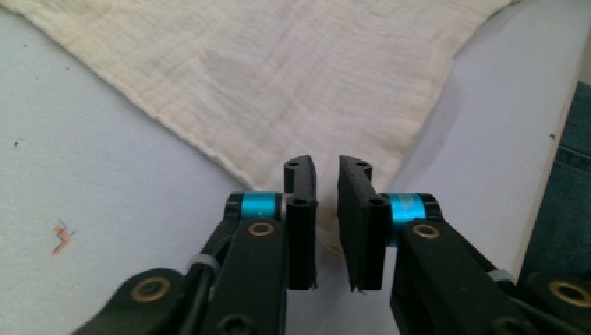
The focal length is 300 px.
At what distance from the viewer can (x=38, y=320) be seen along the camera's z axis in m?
0.10

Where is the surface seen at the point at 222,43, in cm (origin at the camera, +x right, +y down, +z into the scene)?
(-4.2, -7.1, 17.4)

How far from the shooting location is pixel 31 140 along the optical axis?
0.13m

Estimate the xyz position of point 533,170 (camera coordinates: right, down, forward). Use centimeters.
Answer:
(11.2, 0.2, 14.0)

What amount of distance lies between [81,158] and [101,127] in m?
0.02

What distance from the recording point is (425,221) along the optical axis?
0.07 metres

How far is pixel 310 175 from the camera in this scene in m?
0.09

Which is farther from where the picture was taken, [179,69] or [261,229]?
[179,69]

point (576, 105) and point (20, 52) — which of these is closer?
point (20, 52)

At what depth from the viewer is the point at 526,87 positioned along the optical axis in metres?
0.17

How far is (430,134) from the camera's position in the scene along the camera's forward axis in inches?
5.83

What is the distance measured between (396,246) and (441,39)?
0.538 ft

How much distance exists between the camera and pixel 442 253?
0.204ft

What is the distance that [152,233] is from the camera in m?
0.11

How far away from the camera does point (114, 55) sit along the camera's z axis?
162 millimetres

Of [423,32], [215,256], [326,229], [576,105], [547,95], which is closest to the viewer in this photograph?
[215,256]

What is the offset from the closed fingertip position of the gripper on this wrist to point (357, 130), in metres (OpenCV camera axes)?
(0.020, -0.024, 0.034)

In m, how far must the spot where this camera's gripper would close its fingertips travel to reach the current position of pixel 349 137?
0.04

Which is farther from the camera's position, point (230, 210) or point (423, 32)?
point (423, 32)

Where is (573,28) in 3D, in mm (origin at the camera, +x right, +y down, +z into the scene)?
(190, -94, 205)

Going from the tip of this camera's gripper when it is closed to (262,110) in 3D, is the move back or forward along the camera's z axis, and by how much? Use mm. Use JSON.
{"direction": "forward", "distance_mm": 37}

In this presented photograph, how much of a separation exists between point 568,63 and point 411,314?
0.21 metres

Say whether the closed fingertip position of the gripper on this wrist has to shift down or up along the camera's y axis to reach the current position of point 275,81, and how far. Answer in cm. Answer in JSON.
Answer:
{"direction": "up", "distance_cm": 5.2}

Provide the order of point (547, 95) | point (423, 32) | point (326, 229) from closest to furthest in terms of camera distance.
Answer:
point (326, 229), point (547, 95), point (423, 32)

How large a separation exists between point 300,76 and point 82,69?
11.4 centimetres

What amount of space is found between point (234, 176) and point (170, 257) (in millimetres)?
40

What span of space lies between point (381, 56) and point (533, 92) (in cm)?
8.7
